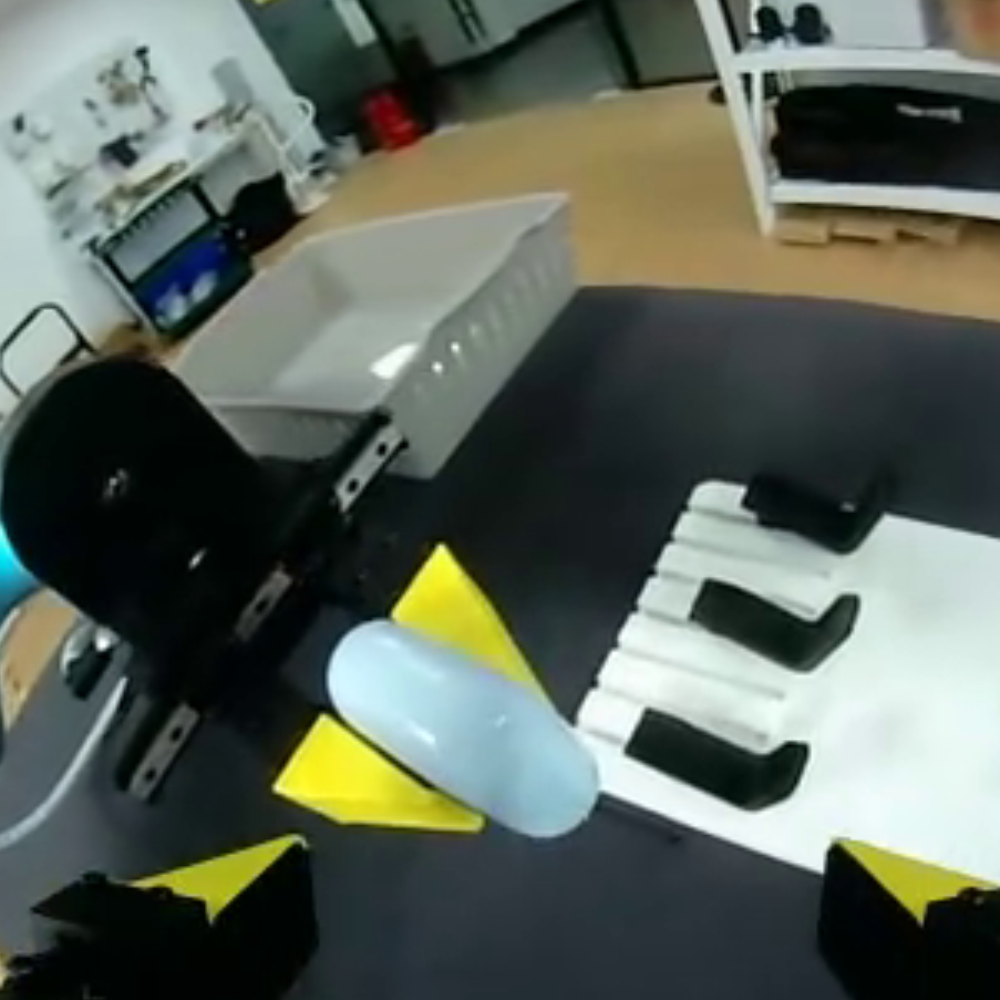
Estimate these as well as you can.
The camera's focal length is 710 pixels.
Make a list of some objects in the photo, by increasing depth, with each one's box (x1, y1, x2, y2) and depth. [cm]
white plastic crate: [179, 196, 575, 478], 56.7 cm
cardboard box: [774, 209, 831, 246], 174.3 cm

